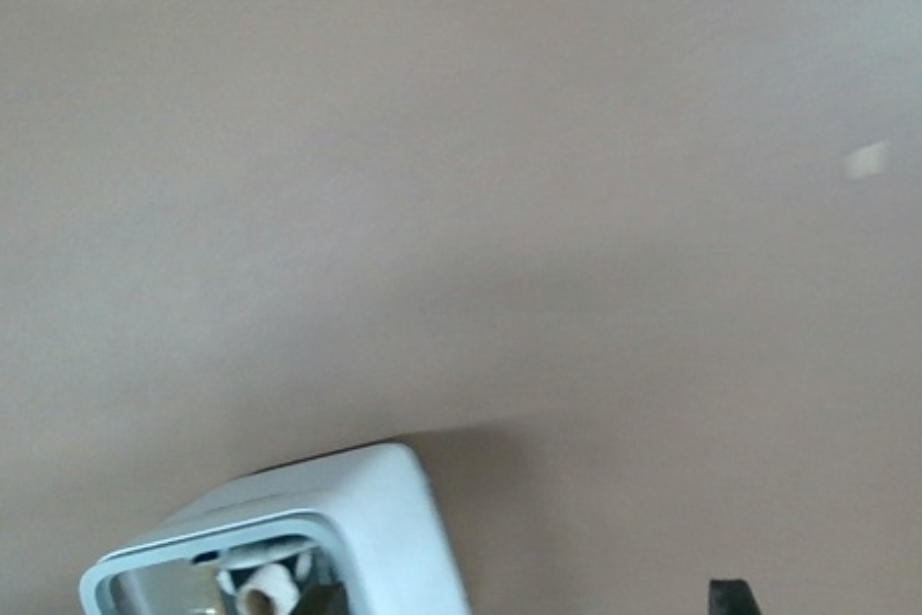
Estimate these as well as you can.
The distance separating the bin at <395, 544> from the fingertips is 281 millimeters.
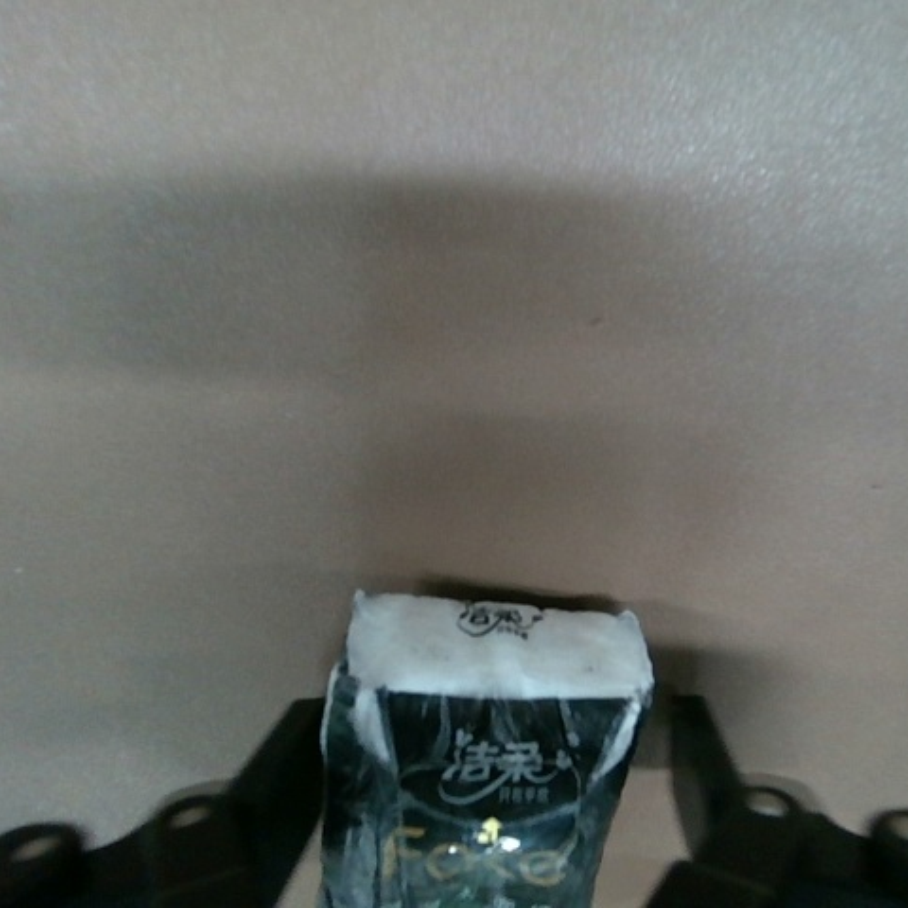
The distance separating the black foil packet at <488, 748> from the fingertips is 58 millimeters.
